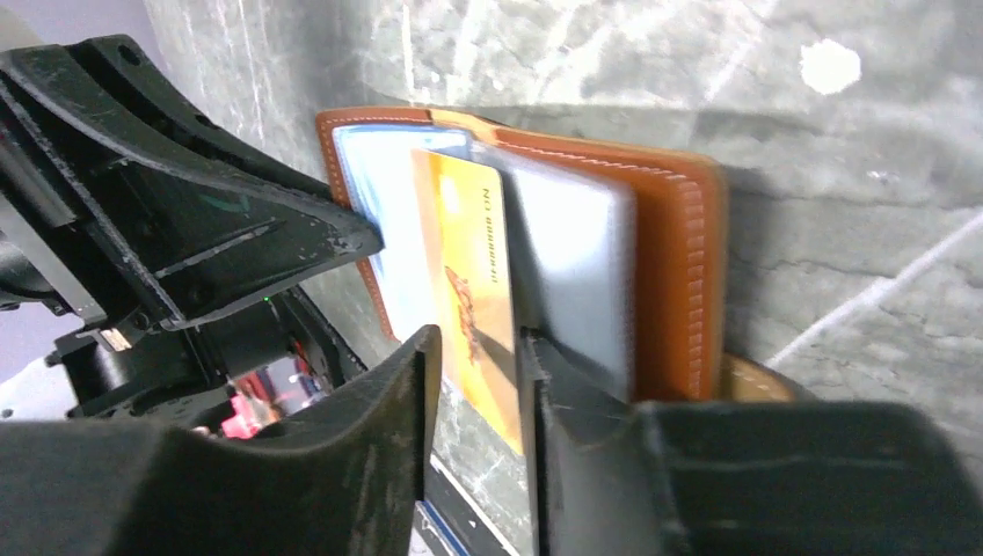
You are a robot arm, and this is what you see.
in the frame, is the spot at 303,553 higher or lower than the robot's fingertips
lower

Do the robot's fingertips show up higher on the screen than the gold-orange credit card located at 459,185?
no

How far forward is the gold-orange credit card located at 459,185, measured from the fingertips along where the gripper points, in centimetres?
2.3

